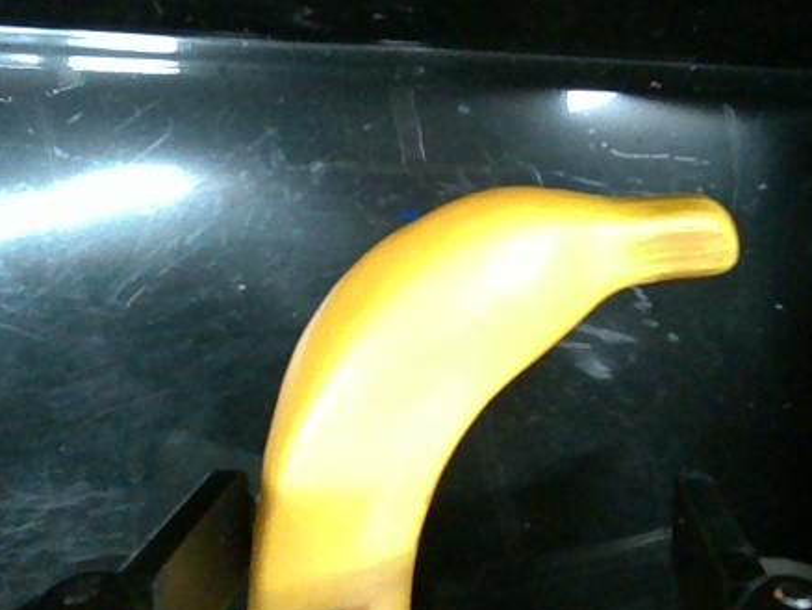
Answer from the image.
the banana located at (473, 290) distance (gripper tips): 0.060 metres
